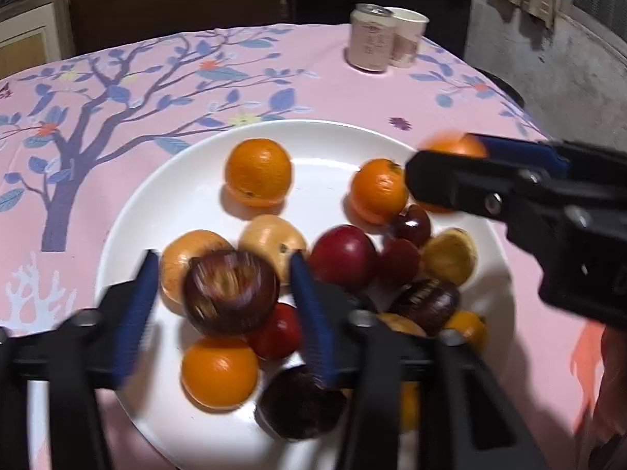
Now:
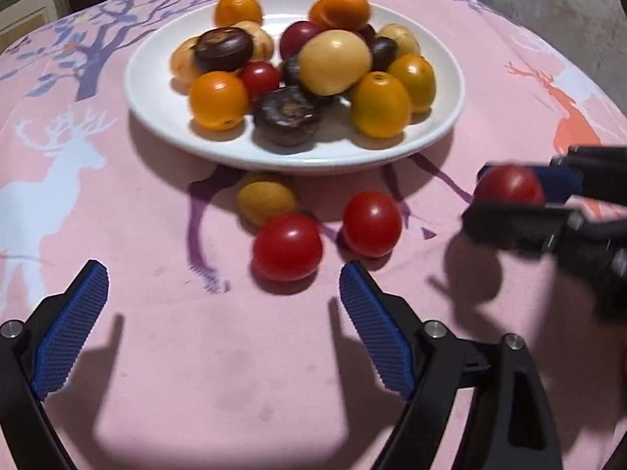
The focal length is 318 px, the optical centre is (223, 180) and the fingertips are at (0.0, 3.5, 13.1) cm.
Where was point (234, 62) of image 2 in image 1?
[247, 317]
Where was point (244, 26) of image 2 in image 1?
[265, 234]
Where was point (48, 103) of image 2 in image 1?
[10, 236]
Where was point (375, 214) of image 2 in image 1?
out of view
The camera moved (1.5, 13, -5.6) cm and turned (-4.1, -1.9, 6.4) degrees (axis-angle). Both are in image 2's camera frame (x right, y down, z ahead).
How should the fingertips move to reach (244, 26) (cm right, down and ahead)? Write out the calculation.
In image 1: (265, 234)
Lens distortion: too large to triangulate
Depth by eye: about 22.7 cm
Right of the camera: about 1.7 cm
Down from the camera: about -12.0 cm
Offset = (right, down, depth) - fingertips = (1.7, -12.0, 22.7) - (0.0, 3.5, 13.1) = (1.7, -15.5, 9.6) cm
If I closed now, would that point be between the fingertips? no
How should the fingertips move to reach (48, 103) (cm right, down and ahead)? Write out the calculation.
In image 1: (10, 236)
Lens distortion: too large to triangulate
Depth by eye: about 28.6 cm
Right of the camera: about -18.1 cm
Down from the camera: about -7.9 cm
Offset = (right, down, depth) - fingertips = (-18.1, -7.9, 28.6) - (0.0, 3.5, 13.1) = (-18.1, -11.4, 15.5) cm
If I closed now, would that point be between the fingertips? no
